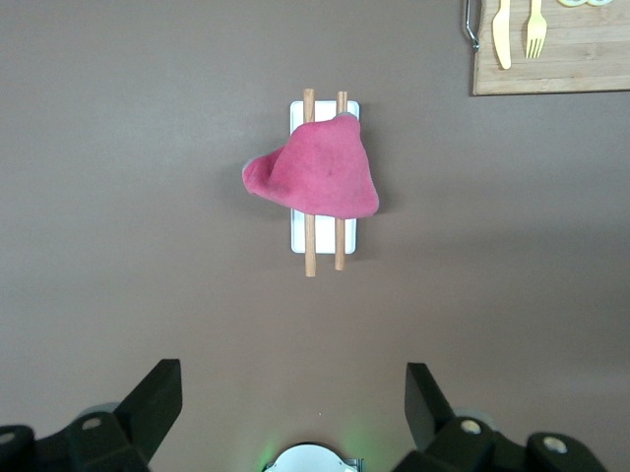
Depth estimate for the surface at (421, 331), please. 0.668 m.
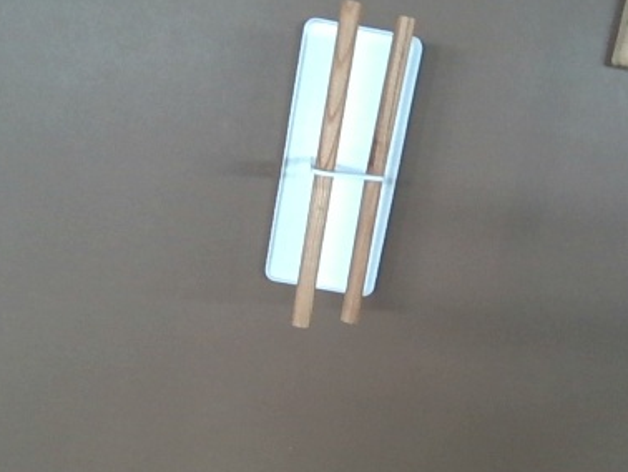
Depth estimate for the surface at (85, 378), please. 0.648 m.
